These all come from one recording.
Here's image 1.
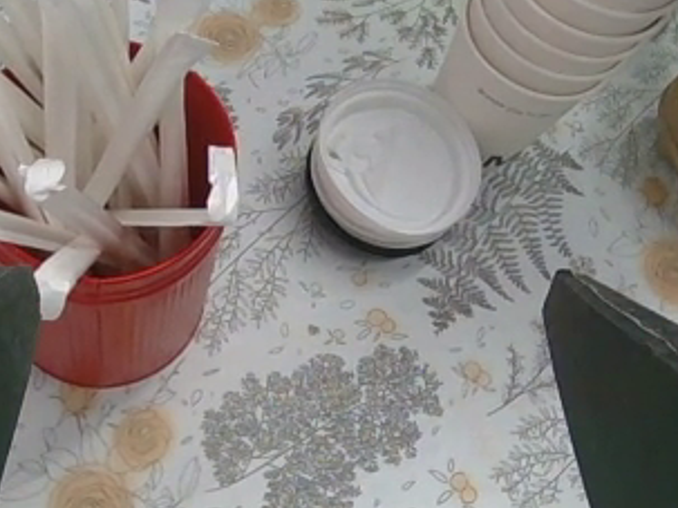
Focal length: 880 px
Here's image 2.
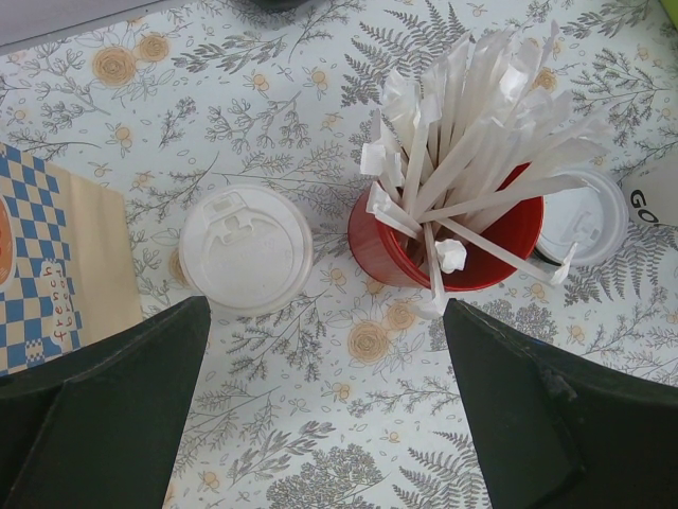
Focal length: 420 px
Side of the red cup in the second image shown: right.
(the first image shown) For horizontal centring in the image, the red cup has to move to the right.
